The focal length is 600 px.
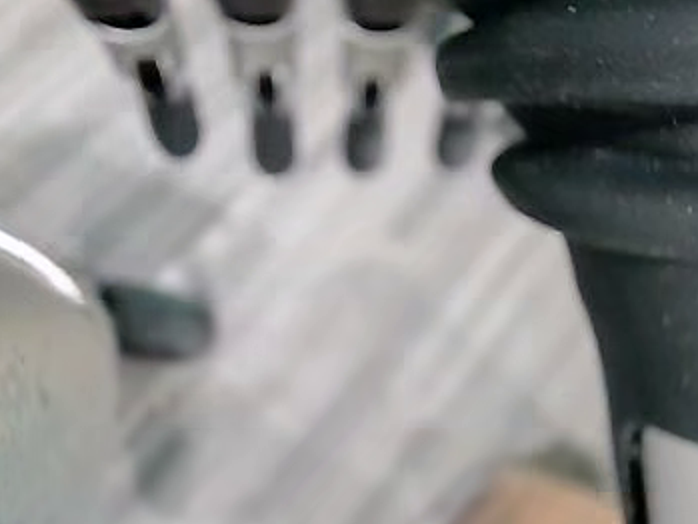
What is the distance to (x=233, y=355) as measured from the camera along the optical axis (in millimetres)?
589

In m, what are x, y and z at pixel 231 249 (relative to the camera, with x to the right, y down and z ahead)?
(-0.117, -0.012, 0.600)

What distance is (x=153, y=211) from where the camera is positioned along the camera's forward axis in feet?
1.884

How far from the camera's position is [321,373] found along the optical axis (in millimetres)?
621

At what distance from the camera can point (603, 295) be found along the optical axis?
0.084 m

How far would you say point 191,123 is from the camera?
17.0cm

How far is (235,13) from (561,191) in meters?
0.085

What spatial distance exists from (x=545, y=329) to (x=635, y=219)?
694 millimetres

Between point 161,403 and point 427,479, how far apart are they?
0.296m

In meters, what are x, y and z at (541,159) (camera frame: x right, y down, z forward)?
(0.024, -0.013, 0.079)

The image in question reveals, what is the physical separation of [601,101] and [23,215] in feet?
1.856

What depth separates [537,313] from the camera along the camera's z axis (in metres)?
0.728

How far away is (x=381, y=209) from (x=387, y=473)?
11.05 inches

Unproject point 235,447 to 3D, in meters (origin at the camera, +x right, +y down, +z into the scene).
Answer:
(-0.110, 0.182, 0.580)

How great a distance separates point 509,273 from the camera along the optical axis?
0.720 m

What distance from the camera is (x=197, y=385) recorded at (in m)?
0.572

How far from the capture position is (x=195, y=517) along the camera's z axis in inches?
21.97
